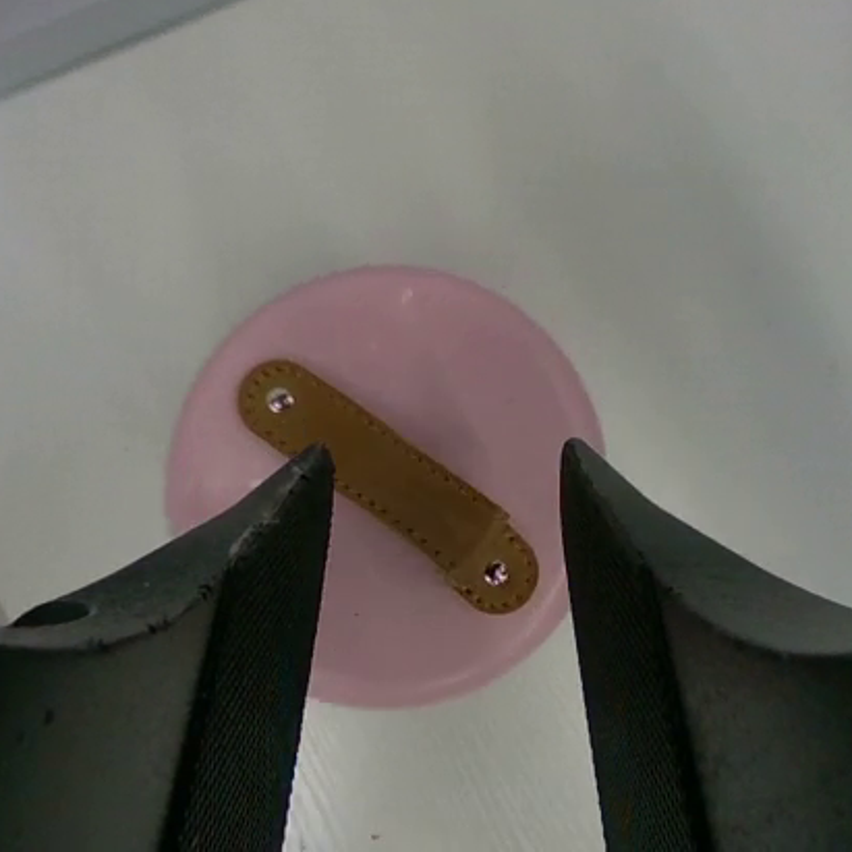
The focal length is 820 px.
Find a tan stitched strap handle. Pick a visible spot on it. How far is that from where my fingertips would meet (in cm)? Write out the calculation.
Where the fingertips would meet: pixel (437, 460), depth ≈ 14.9 cm
Tan stitched strap handle: pixel (295, 411), depth ≈ 18.7 cm
Forward = object depth − fingertip depth = 18.7 − 14.9 = 3.8 cm
Right of the fingertips ≈ -3.3 cm
Down from the fingertips ≈ -0.6 cm
Distance = √(forward² + right² + down²) = √(3.8² + (-3.3)² + (-0.6)²) = 5.1 cm
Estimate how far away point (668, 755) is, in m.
0.075
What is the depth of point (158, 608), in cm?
7.6
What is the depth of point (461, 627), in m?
0.182
